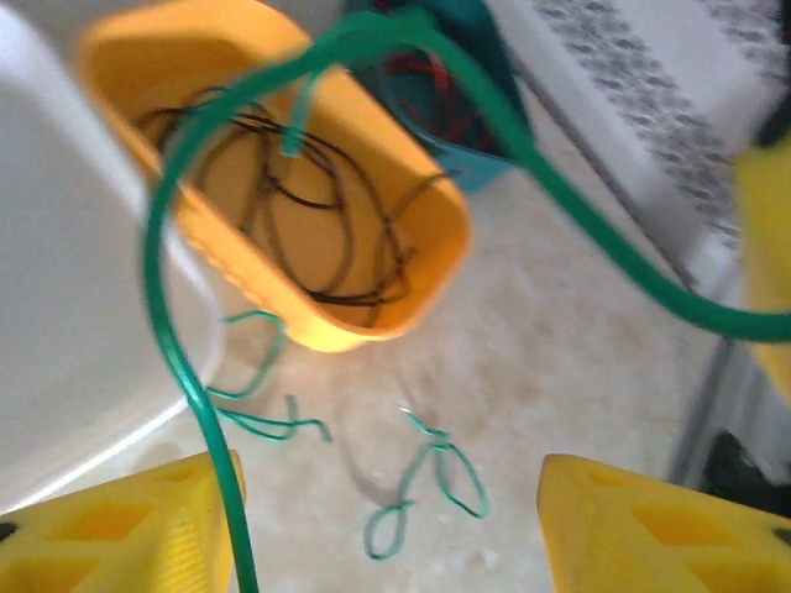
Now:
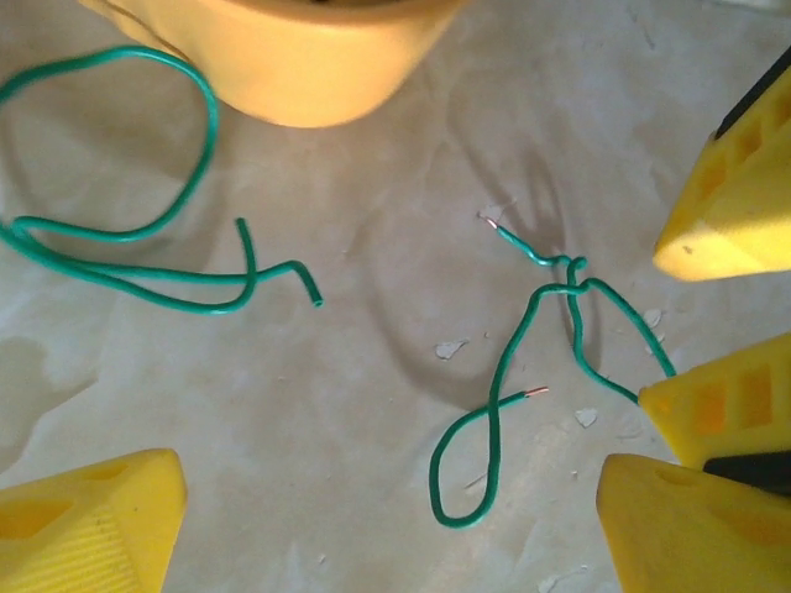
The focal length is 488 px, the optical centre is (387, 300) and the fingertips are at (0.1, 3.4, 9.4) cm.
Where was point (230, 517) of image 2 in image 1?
[262, 553]
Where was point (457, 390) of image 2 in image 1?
[379, 496]
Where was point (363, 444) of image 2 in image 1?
[331, 519]
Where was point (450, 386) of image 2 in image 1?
[376, 493]
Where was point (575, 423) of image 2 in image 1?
[437, 521]
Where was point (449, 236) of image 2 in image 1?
[381, 413]
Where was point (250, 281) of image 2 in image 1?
[291, 426]
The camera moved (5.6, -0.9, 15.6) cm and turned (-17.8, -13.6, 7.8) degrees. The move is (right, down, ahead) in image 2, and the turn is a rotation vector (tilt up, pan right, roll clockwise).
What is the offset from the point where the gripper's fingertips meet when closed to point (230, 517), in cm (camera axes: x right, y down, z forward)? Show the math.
Match in image 1: (262, 553)
Lens distortion: small
Corrected for the turn = (262, 553) rotated by (17.8, 13.6, -7.8) degrees = (409, 384)
Parallax in x = 409 - 230 = 179 px
Pixels from centre = 409 - 387 = 22 px
Depth = (focal length * move right - pixels from centre * move ahead) / parallax = (488 * 5.6 - 22 * 15.6) / 179 = (2732.8 - 343.2) / 179 = 2389.6 / 179 = 13.3 cm
Right of the camera = (x - centre x) * depth / focal length = (230 - 387) * 13.3 / 488 = -4.3 cm
Down from the camera = (y - centre y) * depth / focal length = (517 - 300) * 13.3 / 488 = 5.9 cm
From the fingertips = (right, down, depth) - fingertips = (-4.3, 5.9, 13.3) - (0.1, 3.4, 9.4) = (-4.4, 2.5, 3.9) cm
Would closing now pinch that exact spot? no
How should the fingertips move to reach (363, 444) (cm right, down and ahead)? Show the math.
Match in image 1: (331, 519)
Lens distortion: small
Corrected for the turn = (331, 519) rotated by (17.8, 13.6, -7.8) degrees = (466, 353)
Parallax in x = 466 - 363 = 103 px
Pixels from centre = 466 - 387 = 79 px
Depth = (focal length * move right - pixels from centre * move ahead) / parallax = (488 * 5.6 - 79 * 15.6) / 103 = (2732.8 - 1232.4) / 103 = 1500.4 / 103 = 14.6 cm
Right of the camera = (x - centre x) * depth / focal length = (363 - 387) * 14.6 / 488 = -0.7 cm
Down from the camera = (y - centre y) * depth / focal length = (444 - 300) * 14.6 / 488 = 4.3 cm
From the fingertips = (right, down, depth) - fingertips = (-0.7, 4.3, 14.6) - (0.1, 3.4, 9.4) = (-0.8, 0.9, 5.2) cm
Would closing now pinch that exact spot? no
